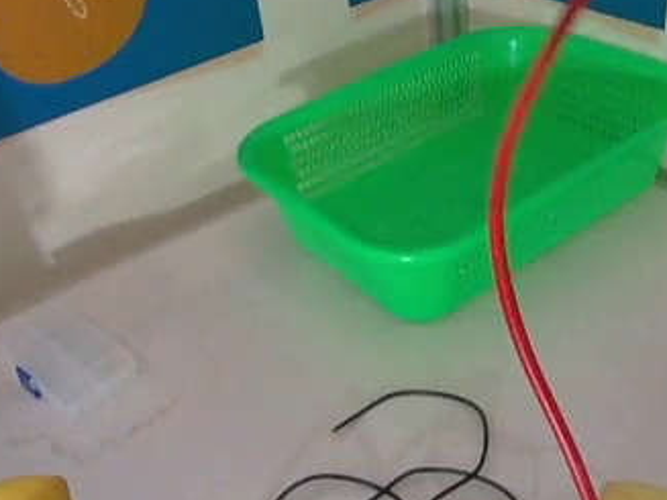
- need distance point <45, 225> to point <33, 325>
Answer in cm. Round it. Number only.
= 14
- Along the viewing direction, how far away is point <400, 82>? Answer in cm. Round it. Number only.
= 79
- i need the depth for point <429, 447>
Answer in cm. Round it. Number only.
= 54
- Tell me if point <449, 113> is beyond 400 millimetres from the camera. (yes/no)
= Yes
